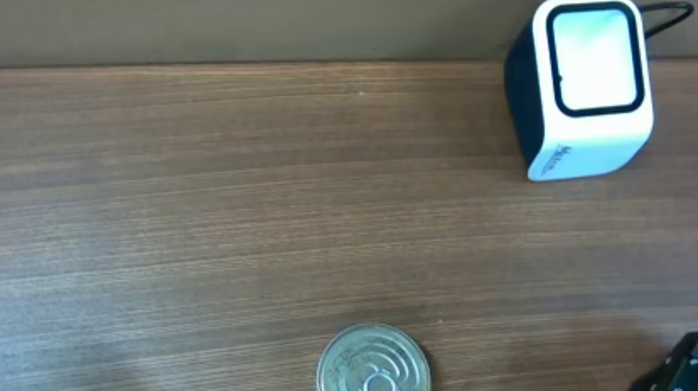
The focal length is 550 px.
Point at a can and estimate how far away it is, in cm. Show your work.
Pixel: (373, 381)
Edges: (317, 382), (430, 382)
Size in pixels = 430 - 317 = 113 px
Physical size ~ 7.5 cm
Depth = focal length * physical size / size in pixels = 550 * 7.5 / 113 = 36.5 cm
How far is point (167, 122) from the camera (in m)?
0.451
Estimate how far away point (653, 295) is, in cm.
42.5
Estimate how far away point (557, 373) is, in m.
0.400
